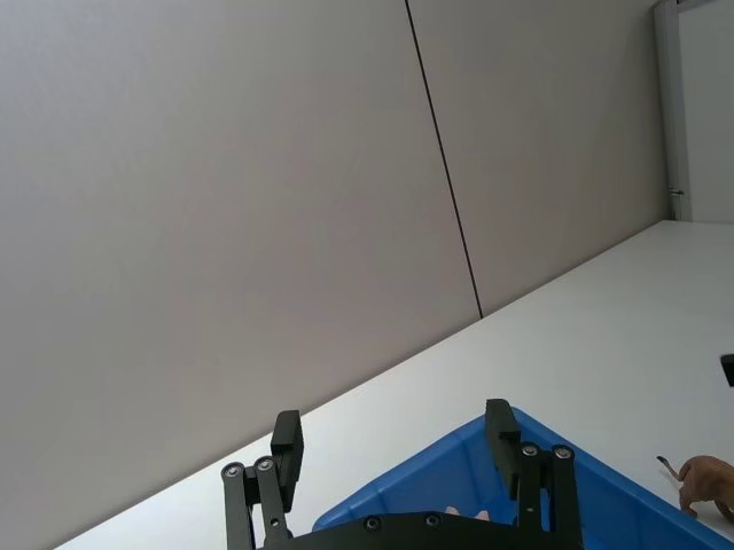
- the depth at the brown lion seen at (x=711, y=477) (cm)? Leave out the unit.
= 28.3
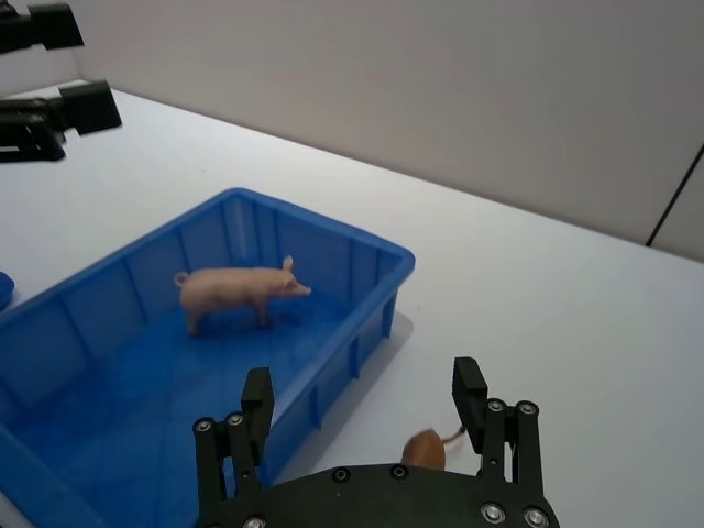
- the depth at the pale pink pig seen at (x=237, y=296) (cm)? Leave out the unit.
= 31.7
